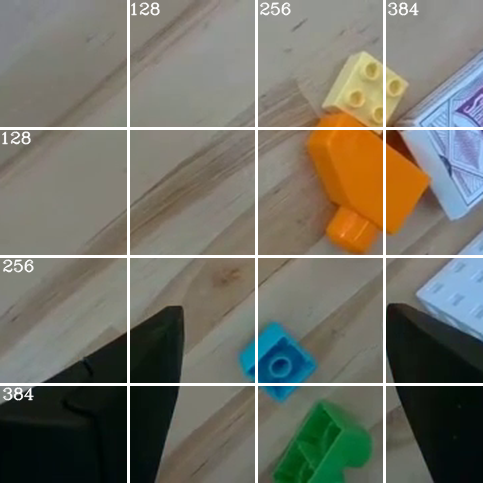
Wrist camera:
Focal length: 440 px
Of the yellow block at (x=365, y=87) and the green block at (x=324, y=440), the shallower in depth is the yellow block.
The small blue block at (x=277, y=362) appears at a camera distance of 0.25 metres.
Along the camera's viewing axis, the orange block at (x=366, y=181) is 0.23 metres out.
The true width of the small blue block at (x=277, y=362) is 0.04 metres.
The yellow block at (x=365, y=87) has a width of 0.04 metres.
